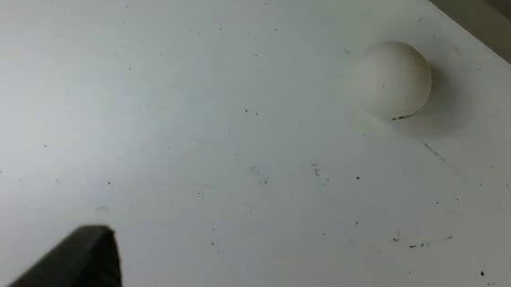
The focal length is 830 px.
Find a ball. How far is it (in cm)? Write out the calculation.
Position in the image: (393, 79)
Edge pixels: (357, 105), (424, 58)
Apparent size = sqrt((424 - 357)^2 + (105 - 58)^2) = 82 px
True size: about 4.1 cm
Depth = focal length * true size / apparent size = 830 * 4.1 / 82 = 41.5 cm
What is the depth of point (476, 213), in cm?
41.9
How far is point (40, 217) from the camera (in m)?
0.435
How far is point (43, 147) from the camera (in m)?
0.446
